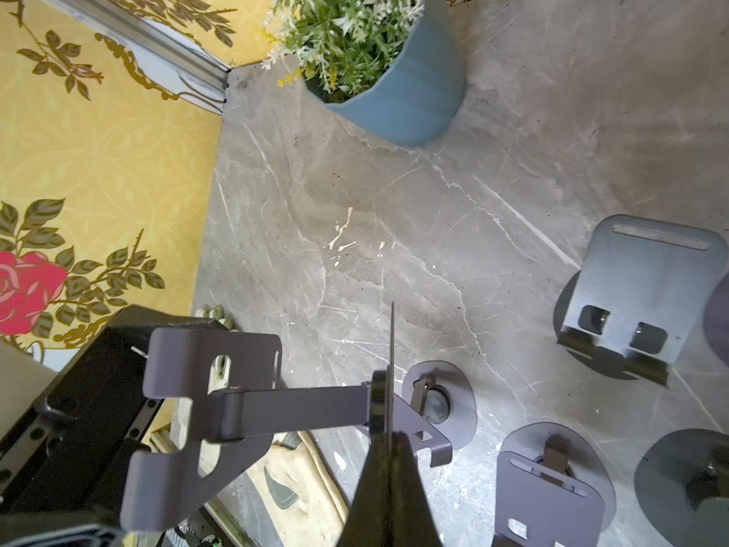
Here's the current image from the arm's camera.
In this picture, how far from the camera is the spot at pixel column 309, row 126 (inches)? 18.5 in
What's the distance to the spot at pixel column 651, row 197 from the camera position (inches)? 8.9 in
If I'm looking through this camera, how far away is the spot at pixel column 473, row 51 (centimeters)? 32.3 cm
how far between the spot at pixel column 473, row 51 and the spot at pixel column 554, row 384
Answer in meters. 0.322 m
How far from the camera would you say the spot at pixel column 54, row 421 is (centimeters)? 15.1 cm
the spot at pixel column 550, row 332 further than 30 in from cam nope
